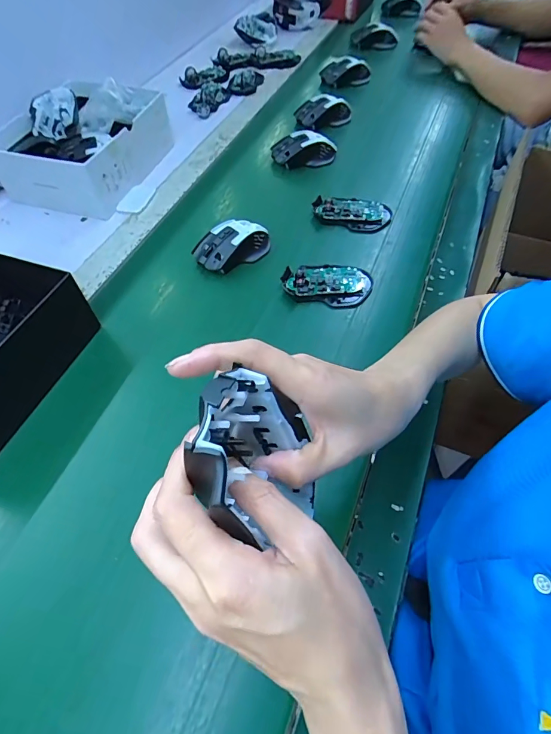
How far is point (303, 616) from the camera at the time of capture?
15.6 centimetres

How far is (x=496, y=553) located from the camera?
0.248 meters

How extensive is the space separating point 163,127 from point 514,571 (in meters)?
0.789

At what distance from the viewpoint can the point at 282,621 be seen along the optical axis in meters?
0.154

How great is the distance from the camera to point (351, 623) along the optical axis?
0.164 meters

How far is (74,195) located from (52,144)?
106 millimetres

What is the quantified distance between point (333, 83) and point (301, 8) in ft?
1.362

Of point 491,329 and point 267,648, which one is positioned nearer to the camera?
point 267,648

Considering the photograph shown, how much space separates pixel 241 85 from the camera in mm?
894

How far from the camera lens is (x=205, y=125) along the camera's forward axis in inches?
32.04

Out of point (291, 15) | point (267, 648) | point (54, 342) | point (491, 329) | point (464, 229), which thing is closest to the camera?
point (267, 648)

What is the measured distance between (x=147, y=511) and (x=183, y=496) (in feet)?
0.095

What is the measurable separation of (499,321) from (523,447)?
0.128 m

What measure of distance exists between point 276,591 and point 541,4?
1228 mm

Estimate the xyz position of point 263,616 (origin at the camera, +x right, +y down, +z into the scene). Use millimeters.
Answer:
(-5, 98, 154)

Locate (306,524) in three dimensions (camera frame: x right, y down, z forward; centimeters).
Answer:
(1.4, 7.1, 17.8)

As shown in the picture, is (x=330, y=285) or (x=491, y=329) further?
(x=330, y=285)

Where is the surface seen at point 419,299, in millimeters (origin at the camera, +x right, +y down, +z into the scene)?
(186, -87, 526)

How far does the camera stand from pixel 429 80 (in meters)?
0.849

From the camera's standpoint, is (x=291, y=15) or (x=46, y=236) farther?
(x=291, y=15)

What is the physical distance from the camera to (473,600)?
248 millimetres

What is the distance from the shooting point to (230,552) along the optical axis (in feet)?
0.521

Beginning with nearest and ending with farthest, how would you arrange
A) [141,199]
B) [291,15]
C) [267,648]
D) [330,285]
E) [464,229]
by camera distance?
[267,648] → [330,285] → [464,229] → [141,199] → [291,15]
